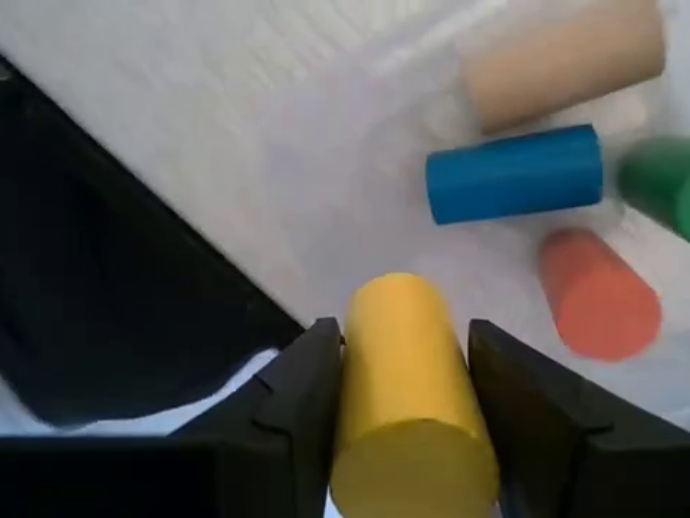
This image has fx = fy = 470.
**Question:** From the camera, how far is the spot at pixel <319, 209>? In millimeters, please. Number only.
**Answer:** 232

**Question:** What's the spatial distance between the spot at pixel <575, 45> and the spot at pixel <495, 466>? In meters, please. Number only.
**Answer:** 0.137

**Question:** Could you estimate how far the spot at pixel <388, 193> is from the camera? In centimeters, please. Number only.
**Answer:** 21.8

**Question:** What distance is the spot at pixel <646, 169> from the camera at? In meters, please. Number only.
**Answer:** 0.151

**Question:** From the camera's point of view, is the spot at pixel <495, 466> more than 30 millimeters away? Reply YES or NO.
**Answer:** YES

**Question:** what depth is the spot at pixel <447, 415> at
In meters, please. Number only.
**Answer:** 0.079

